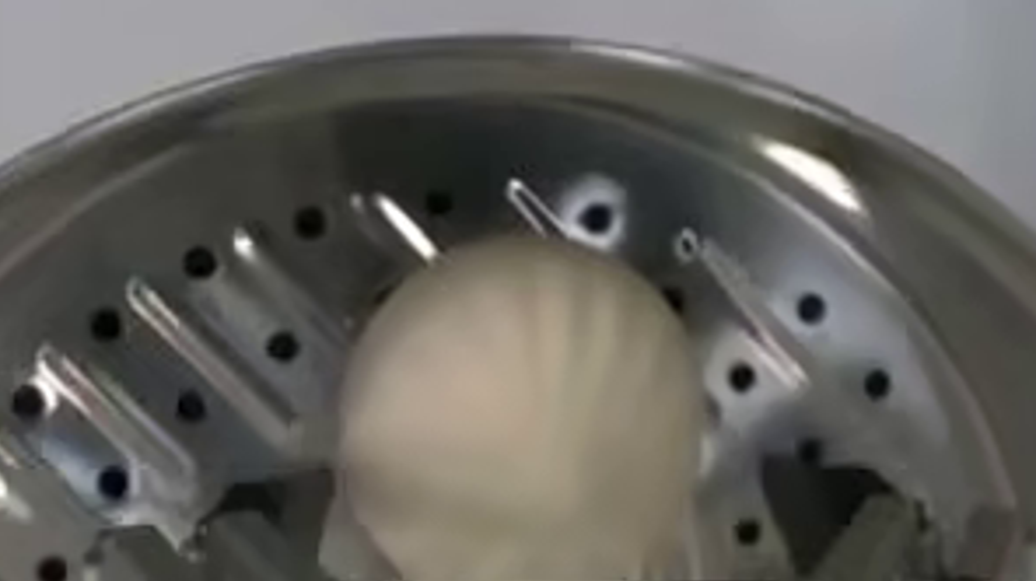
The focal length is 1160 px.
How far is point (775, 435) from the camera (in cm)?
26.7
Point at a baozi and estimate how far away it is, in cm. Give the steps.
Position in the image: (523, 414)
Opposite edges: (341, 409), (705, 409)
Apparent size = 705 − 341 = 364 px
Actual size ≈ 7.1 cm
Distance from the camera = focal length × actual size / apparent size = 1160 × 7.1 / 364 = 22.6 cm
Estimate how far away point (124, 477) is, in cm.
24.7
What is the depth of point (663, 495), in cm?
21.8
